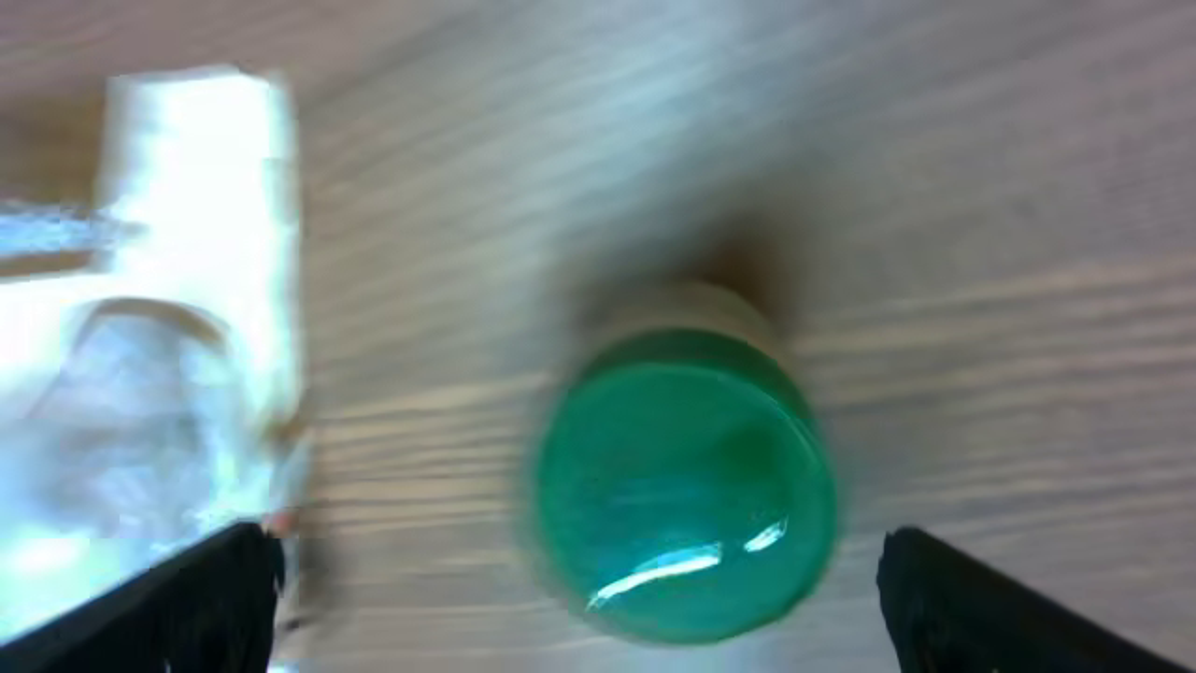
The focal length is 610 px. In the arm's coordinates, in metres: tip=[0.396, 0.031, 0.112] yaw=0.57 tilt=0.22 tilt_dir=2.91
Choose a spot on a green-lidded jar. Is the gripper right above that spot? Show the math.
Green-lidded jar: pixel (683, 473)
Spot straight below the gripper: (646, 348)
Error right in the image ≈ 0.013 m
Error up in the image ≈ 0.006 m (as if seen from straight overhead; perspective puts the point's pixel below the landing spot)
Image right, in the arm's axes = (cos(yaw), sin(yaw)) = (cos(0.57), sin(0.57)) = (0.842, 0.540)
Image up, in the arm's axes = (-sin(yaw), cos(yaw)) = (-0.540, 0.842)
Move = error right · image right + error up · image up = 0.013 · (0.842, 0.540) + 0.006 · (-0.540, 0.842) = (0.008, 0.012) m
Goal = tip + move = (0.396, 0.031) + (0.008, 0.012) = (0.404, 0.043) m
Length of the move = √(0.008² + 0.012²) = 0.014 m
Lined up (within 0.02 m)? 0.014 < 0.02, so yes
